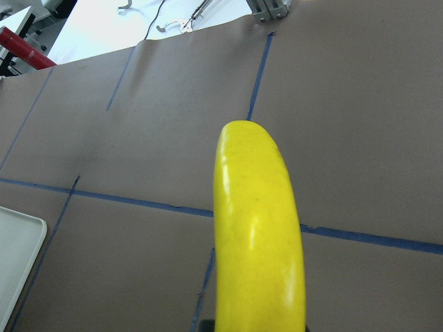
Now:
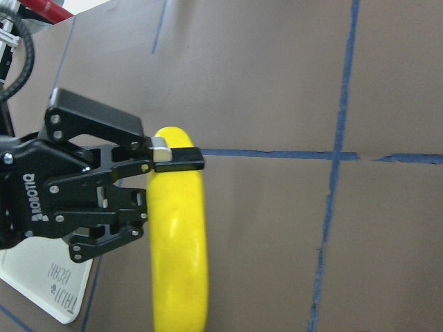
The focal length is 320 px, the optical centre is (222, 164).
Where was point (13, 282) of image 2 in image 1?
out of view
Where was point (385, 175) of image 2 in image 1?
hidden
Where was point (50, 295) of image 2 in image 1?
out of view
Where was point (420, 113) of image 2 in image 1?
hidden
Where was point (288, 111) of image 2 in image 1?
[196, 174]
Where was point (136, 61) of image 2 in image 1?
[93, 115]
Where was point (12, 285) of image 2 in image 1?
out of view
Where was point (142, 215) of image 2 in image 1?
moved
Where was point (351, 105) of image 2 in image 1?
hidden
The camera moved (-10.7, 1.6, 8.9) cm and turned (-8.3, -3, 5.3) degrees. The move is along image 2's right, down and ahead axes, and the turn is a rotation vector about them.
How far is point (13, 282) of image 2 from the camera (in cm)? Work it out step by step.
In image 1: out of view, so can't triangulate
Depth by eye ≈ 74.3 cm
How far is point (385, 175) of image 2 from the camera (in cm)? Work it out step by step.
In image 1: hidden, so can't triangulate
Depth by eye ≈ 34.7 cm
